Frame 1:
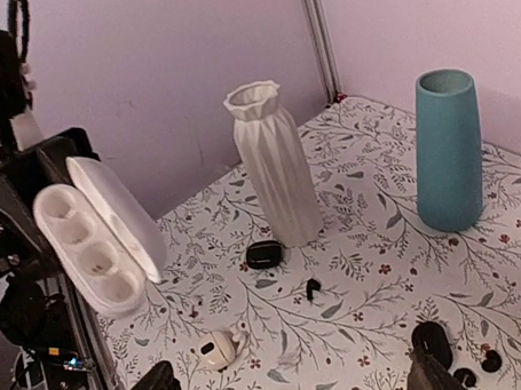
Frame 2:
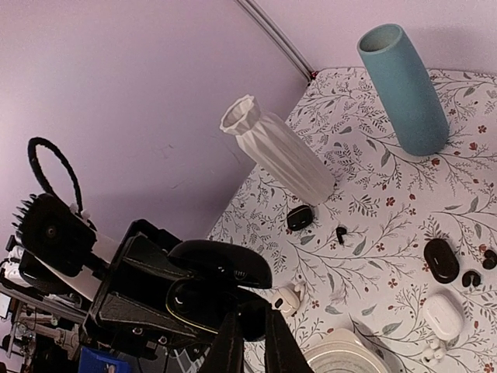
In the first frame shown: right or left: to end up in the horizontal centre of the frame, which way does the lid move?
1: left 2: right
2
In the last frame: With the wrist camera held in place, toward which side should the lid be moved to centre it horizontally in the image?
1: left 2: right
1
